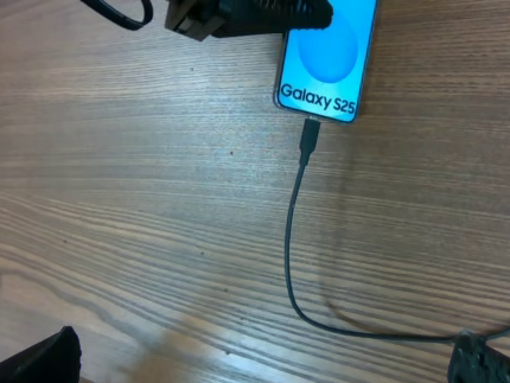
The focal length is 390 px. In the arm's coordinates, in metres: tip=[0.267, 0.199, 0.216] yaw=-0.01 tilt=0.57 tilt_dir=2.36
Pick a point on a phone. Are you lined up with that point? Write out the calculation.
Phone: at (320, 77)
Where the gripper would land: (387, 247)
Offset right in the picture: about -0.045 m
Offset up in the picture: about 0.127 m
Picture right, in the arm's axes = (cos(yaw), sin(yaw)) = (cos(-0.01), sin(-0.01)) = (1.000, -0.010)
Picture up, in the arm's axes = (-sin(yaw), cos(yaw)) = (0.010, 1.000)
Move = offset right * picture right + offset up * picture up = -0.045 * (1.000, -0.010) + 0.127 * (0.010, 1.000) = (-0.044, 0.127) m
Goal = tip + move = (0.267, 0.199) + (-0.044, 0.127) = (0.223, 0.326) m
Distance to move = sqrt((-0.044)^2 + 0.127^2) = 0.134 m
Lined up (within 0.02 m)? 0.134 >= 0.02, so no
